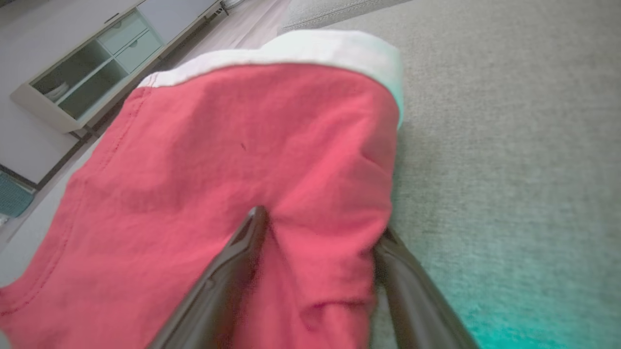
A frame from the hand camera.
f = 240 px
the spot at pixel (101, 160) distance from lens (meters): 0.120
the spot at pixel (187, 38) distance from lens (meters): 2.291
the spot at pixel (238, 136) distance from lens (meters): 0.101
